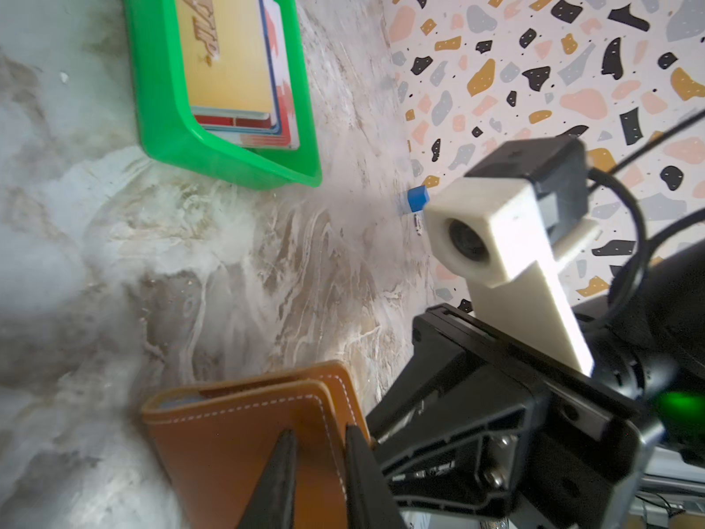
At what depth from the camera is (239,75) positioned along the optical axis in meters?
0.138

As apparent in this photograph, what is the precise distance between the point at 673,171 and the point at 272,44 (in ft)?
2.296

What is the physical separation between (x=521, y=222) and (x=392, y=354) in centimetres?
27.7

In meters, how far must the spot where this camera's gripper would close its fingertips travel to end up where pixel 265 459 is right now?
0.021

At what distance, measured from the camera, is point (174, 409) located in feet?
0.314

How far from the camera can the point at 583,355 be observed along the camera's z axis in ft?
0.441

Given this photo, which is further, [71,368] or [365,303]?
[365,303]

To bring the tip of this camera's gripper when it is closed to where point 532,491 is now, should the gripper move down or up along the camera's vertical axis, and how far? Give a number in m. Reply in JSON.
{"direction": "down", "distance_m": 0.039}

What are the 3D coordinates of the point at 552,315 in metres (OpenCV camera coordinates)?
(0.078, 0.019, 0.127)

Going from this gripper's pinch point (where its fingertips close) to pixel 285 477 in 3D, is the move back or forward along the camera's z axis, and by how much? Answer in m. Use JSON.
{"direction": "back", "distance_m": 0.022}

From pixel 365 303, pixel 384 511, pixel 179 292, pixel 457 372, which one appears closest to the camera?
pixel 384 511

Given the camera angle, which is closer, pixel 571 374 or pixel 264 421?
pixel 264 421

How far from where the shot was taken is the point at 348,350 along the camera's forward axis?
0.849ft

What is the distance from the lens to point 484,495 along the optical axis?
0.129 metres

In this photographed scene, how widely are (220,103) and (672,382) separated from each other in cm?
26.4

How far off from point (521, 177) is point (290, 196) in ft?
0.505

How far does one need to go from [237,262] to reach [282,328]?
51mm

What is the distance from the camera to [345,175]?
31.4cm

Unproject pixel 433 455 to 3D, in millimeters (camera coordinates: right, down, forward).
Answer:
(31, 70, 118)

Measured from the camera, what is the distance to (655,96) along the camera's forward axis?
55.8 cm

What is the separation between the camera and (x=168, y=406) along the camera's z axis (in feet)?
0.322

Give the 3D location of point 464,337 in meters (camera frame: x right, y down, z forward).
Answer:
(0.055, 0.035, 0.157)

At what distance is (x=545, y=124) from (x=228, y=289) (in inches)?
26.73

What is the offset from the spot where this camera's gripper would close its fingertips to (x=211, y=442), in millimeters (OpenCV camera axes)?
(-38, 4, 3)

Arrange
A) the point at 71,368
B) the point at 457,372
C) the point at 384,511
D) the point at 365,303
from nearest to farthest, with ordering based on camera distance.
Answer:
the point at 384,511 < the point at 71,368 < the point at 457,372 < the point at 365,303

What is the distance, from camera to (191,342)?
127 millimetres
